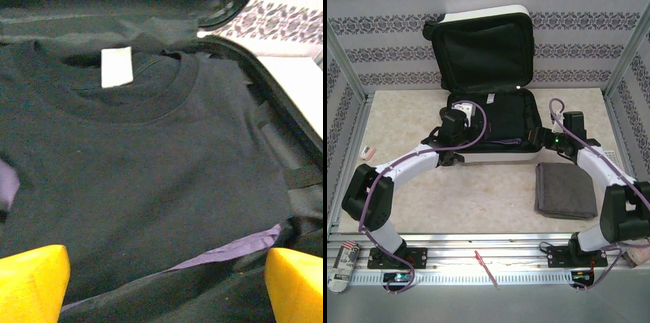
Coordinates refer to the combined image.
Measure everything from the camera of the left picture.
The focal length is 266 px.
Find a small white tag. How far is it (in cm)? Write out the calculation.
Pixel: (117, 66)
Edges: (101, 68), (132, 66)
Apparent size = √((132 − 101)² + (68 − 66)²) = 31 px
True size ≈ 3.2 cm
Distance from the camera = focal length × true size / apparent size = 266 × 3.2 / 31 = 27.5 cm
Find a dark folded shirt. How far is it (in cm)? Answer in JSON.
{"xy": [135, 176], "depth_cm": 21.6}
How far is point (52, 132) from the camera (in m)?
0.213
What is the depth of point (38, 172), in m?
0.187
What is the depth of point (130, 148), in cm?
23.0
